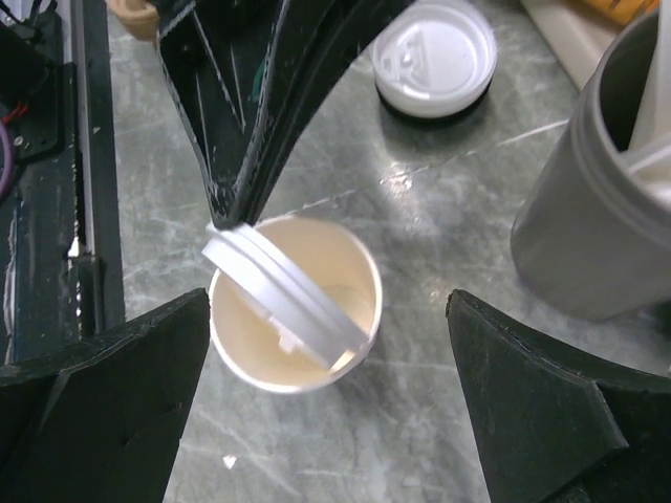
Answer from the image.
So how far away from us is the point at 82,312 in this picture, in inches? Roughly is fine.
14
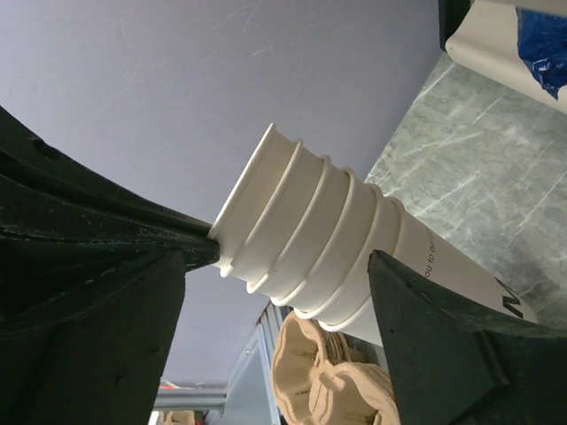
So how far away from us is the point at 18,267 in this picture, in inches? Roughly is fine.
5
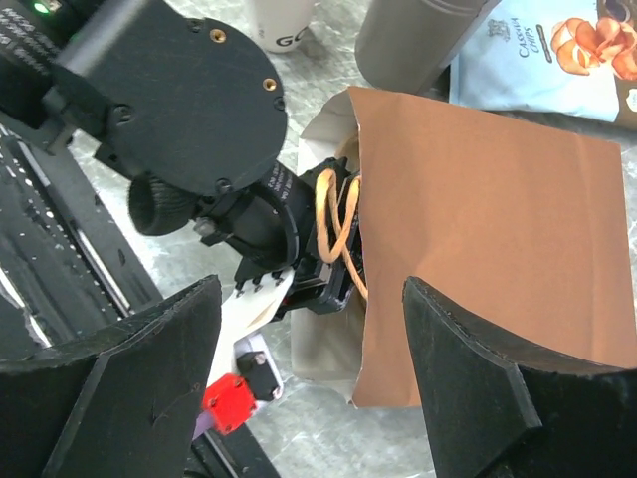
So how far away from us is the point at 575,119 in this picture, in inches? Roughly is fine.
19
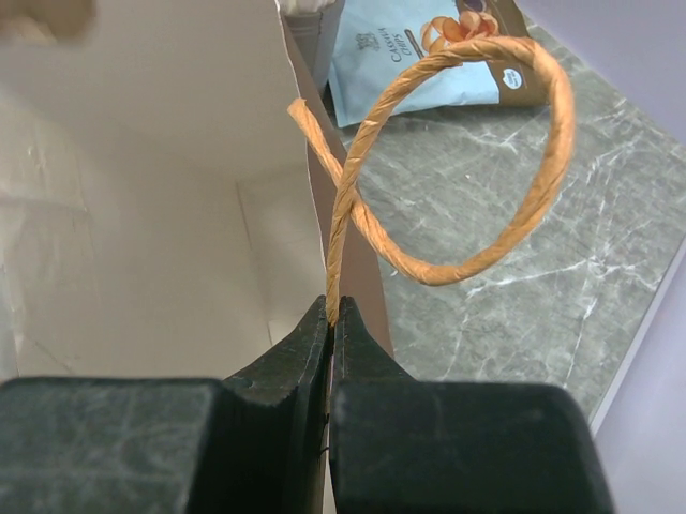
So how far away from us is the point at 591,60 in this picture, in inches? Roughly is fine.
23
